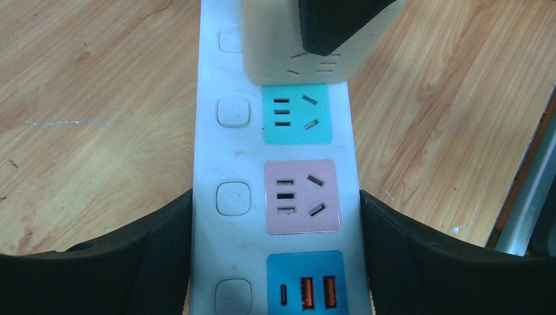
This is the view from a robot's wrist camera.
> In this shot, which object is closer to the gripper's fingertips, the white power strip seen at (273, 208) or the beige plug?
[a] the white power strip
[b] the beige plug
a
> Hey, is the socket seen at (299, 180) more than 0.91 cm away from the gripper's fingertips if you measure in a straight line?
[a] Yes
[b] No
a
